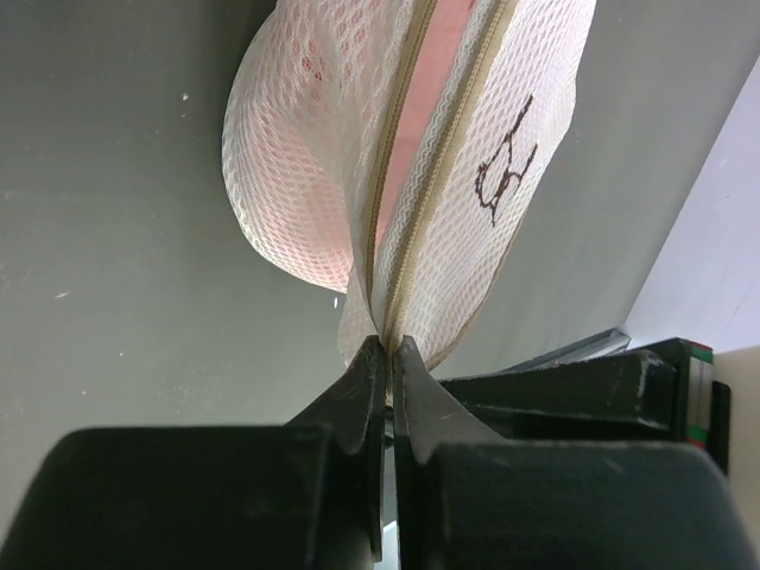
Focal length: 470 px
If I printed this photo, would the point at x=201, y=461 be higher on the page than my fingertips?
no
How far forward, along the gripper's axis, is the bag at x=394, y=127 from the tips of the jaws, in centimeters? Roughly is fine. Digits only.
3
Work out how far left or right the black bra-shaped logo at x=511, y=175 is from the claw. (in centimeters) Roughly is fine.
4 to the right
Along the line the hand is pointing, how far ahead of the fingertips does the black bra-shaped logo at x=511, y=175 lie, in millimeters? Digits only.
44
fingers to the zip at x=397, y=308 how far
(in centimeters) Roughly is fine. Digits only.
2
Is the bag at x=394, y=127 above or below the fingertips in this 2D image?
above
